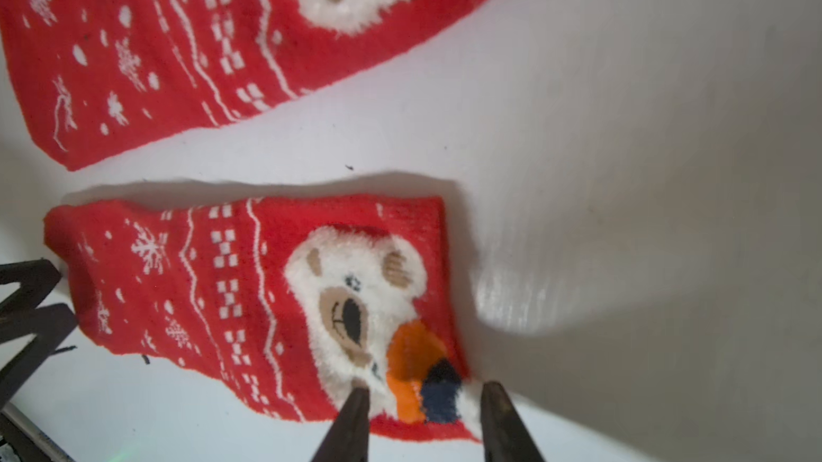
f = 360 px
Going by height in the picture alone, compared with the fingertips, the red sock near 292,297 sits higher.
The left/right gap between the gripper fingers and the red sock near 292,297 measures 0.041 m to the left.
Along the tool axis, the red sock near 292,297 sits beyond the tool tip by 0.030 m.
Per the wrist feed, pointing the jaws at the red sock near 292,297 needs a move up.
